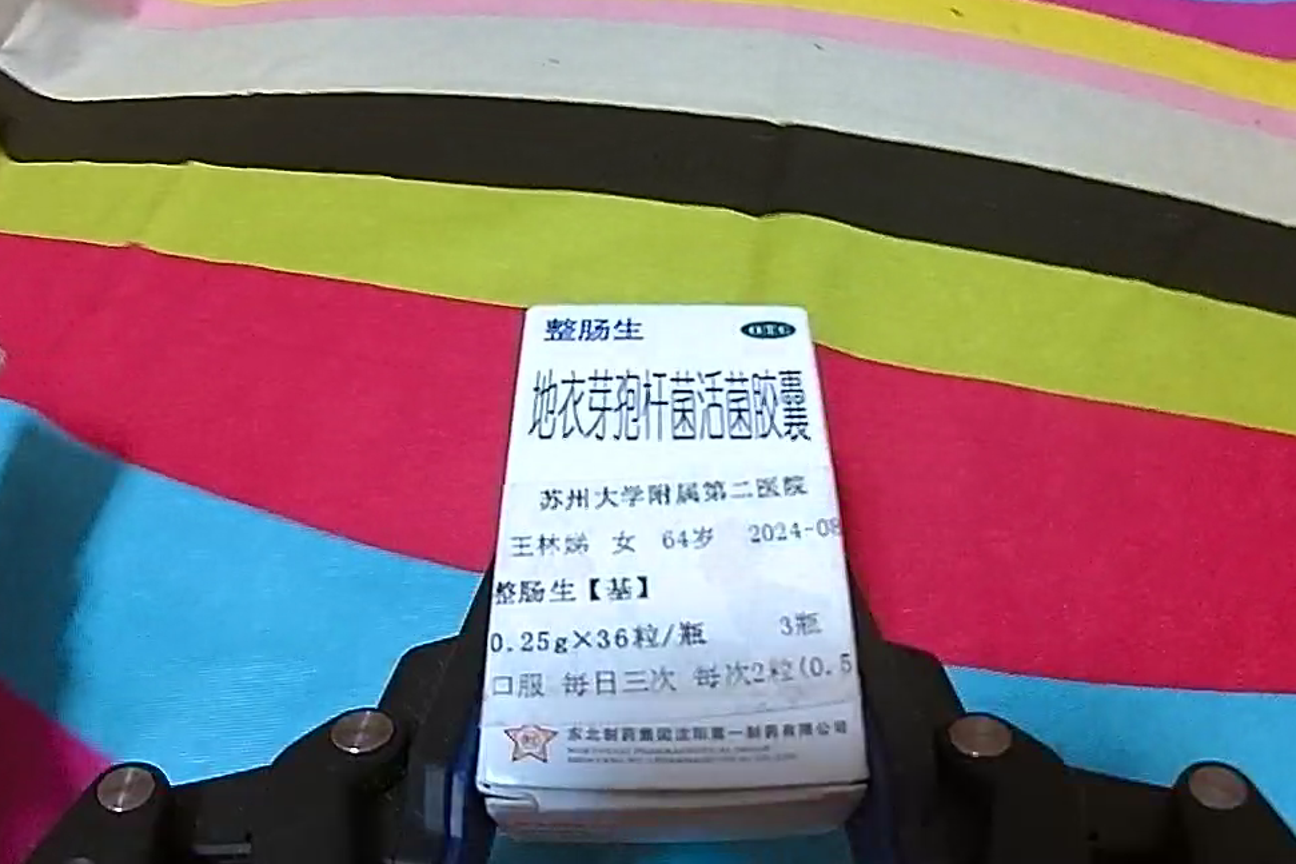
The small white box at (x=668, y=640) width?
Just about 4.0 centimetres.
What's the spatial distance between the small white box at (x=668, y=640) and the striped cloth at (x=1247, y=194)?
Somewhere around 24.6 centimetres.
Which one is more in the foreground, the striped cloth or the small white box at (x=668, y=640)?
The small white box is in front.
